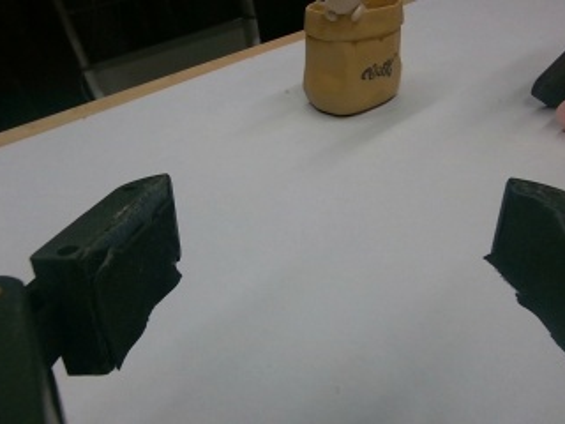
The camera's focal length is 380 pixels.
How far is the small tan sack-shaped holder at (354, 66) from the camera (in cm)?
31.1
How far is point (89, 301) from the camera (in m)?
0.067
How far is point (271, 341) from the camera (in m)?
0.163
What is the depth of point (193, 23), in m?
1.698
